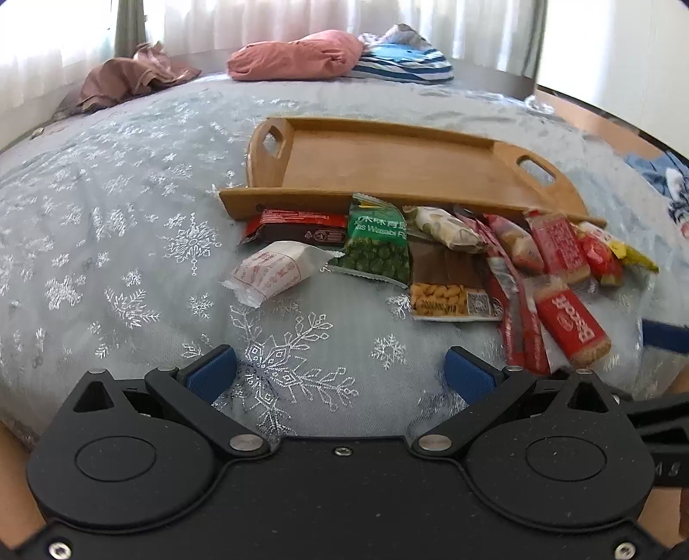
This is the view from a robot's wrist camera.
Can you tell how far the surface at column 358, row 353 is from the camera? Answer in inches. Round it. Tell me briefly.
Estimated at 6 in.
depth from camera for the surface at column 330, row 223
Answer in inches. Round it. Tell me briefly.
Its depth is about 8 in.
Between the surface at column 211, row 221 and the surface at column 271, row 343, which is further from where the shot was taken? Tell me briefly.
The surface at column 211, row 221 is further away.
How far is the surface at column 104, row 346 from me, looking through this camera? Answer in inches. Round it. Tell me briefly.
Looks like 5 in.
